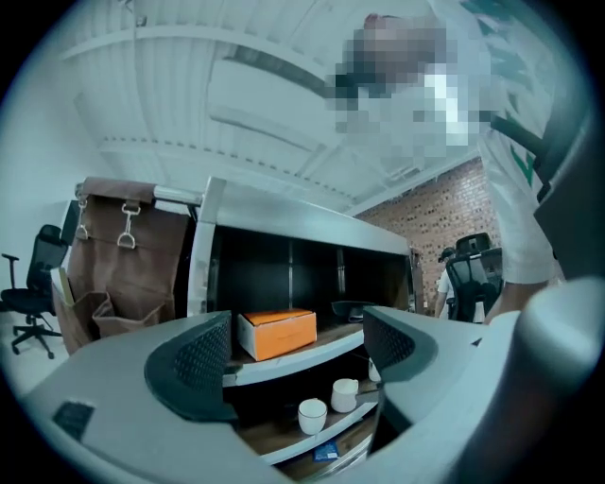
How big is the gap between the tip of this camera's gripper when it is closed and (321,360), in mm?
270

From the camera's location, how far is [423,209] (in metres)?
2.306

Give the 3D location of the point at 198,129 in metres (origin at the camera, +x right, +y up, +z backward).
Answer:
(-1.580, 1.707, -1.552)

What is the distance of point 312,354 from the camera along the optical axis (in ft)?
0.850

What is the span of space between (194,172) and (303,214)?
3523 millimetres

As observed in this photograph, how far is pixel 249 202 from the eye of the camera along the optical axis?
23.5cm

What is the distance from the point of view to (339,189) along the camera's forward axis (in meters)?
3.486

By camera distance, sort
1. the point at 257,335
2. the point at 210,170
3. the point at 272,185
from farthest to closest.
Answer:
the point at 272,185 > the point at 210,170 > the point at 257,335

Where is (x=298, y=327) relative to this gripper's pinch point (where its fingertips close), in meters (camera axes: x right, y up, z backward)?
(-0.018, -0.142, -0.185)

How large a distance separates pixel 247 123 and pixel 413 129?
245.6cm

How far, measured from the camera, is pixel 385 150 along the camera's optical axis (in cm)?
209.3

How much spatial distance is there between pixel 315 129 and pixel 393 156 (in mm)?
1712

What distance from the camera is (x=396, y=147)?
1985 millimetres

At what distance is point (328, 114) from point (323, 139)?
373mm

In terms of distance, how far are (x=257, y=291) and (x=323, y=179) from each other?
10.041 feet

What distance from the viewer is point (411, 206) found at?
253.9cm

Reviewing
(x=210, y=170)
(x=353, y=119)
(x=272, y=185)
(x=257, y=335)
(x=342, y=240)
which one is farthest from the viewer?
(x=272, y=185)

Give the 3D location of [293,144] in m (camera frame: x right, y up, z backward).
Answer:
(-0.130, 1.408, -1.823)

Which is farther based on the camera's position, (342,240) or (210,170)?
(210,170)

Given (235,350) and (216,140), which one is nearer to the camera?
(235,350)

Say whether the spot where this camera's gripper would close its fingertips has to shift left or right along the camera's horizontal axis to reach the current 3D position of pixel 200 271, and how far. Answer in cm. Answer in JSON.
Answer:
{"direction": "left", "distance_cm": 13.6}

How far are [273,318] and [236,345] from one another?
0.398 ft

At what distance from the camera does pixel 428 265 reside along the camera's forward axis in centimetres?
207.9

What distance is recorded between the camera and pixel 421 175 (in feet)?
7.576

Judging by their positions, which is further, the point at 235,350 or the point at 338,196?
the point at 338,196

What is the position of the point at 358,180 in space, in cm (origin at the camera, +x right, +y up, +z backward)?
(130.5, 143.0, -303.8)

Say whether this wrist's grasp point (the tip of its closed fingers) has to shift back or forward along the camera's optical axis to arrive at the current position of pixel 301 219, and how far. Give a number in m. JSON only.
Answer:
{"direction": "forward", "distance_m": 0.170}
